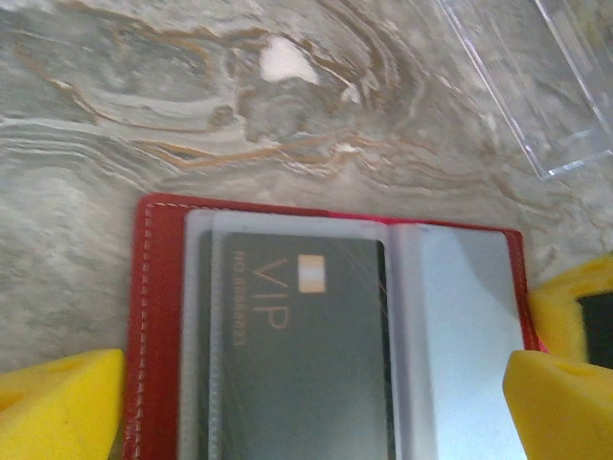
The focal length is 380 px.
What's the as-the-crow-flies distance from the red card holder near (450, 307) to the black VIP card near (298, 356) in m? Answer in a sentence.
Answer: The straight-line distance between the red card holder near (450, 307) and the black VIP card near (298, 356) is 0.063 m.
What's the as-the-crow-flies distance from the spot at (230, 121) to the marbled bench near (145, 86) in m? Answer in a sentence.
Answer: The straight-line distance between the spot at (230, 121) and the marbled bench near (145, 86) is 0.026 m.
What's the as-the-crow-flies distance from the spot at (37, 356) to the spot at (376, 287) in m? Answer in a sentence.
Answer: The straight-line distance between the spot at (37, 356) and the spot at (376, 287) is 0.097 m.
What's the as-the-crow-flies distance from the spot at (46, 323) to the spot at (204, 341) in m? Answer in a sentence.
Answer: The straight-line distance between the spot at (46, 323) and the spot at (204, 341) is 0.038 m.
